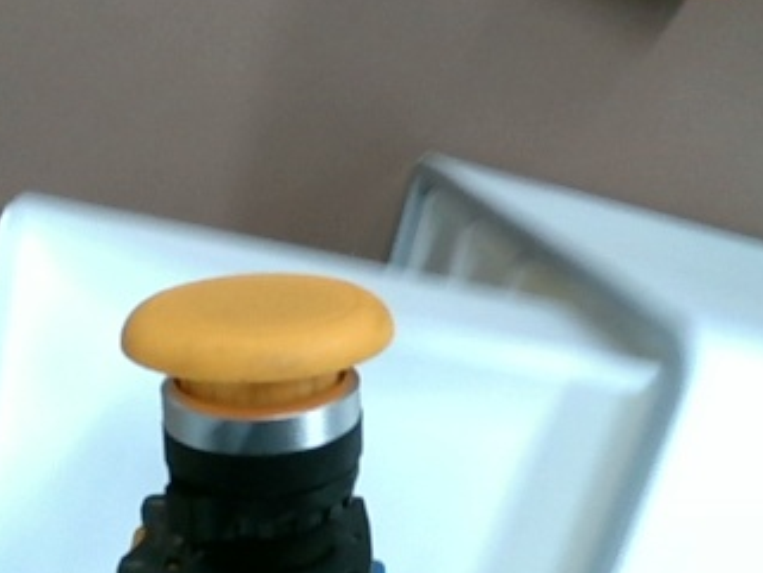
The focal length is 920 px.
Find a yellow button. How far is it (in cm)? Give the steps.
Position in the image: (243, 338)
Edge pixels: (122, 341), (388, 341)
Apparent size = 388 - 122 = 266 px
True size: about 3.7 cm
Depth = focal length * true size / apparent size = 920 * 3.7 / 266 = 12.8 cm
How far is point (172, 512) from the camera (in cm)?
13.4
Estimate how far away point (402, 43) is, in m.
0.47
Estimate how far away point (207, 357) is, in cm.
12.4
